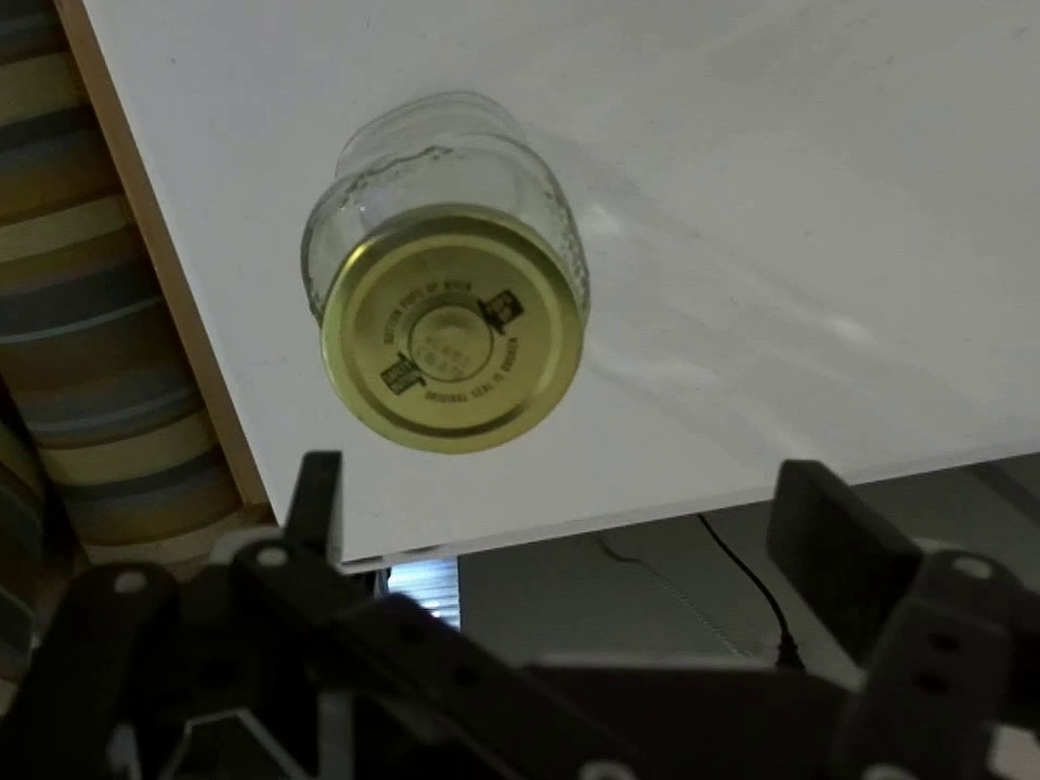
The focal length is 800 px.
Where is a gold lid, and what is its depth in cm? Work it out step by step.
Pixel: (453, 315)
Opposite edges: (335, 387), (562, 273)
Span in the image = √((562 - 335)² + (387 - 273)²) = 254 px
True span ≈ 6.5 cm
Distance from the camera = focal length × true span / span in the image = 800 × 6.5 / 254 = 20.5 cm
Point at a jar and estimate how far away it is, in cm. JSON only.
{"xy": [443, 258], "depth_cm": 19.3}
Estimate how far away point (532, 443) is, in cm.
41.3
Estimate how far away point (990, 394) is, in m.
0.396
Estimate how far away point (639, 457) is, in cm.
41.7
